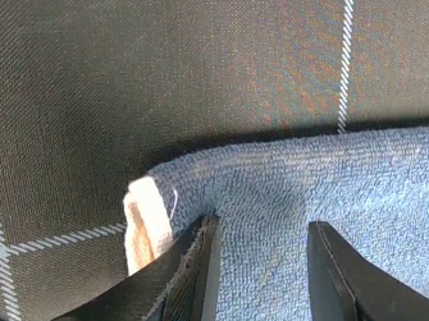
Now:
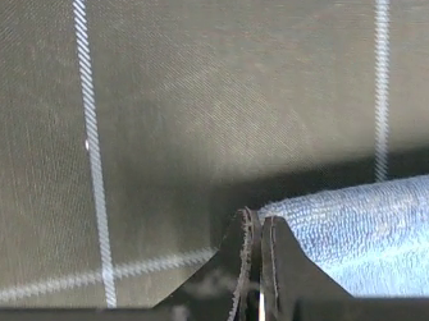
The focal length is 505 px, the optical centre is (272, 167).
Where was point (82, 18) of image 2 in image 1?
out of view
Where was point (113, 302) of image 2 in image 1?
[9, 284]
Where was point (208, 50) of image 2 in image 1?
out of view
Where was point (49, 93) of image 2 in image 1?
out of view
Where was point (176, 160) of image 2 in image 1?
[83, 111]
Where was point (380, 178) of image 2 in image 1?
[340, 132]
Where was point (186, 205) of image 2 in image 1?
[99, 167]
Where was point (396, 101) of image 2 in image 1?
[363, 41]
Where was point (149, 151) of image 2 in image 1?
[46, 100]
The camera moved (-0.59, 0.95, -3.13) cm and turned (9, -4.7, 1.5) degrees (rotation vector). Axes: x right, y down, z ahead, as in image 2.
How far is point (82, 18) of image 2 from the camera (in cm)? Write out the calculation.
Same point in image 1: out of view, so can't triangulate
Depth by eye ≈ 14.3 cm
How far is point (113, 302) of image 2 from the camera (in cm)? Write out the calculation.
Same point in image 1: (9, 284)
Lens distortion: small
Without the rotation = (9, 284) rotated by (-9, 4.7, -1.5) degrees = (52, 372)
Shift in y = 372 − 302 = 70 px
Pixels from centre = 372 − 167 = 205 px
Depth = (focal length × move down − pixels from centre × move ahead) / shift = (505 × 0.95 − 205 × (-3.13)) / 70 = (479.75 − (-641.65)) / 70 = 1121.4 / 70 = 16.0 cm
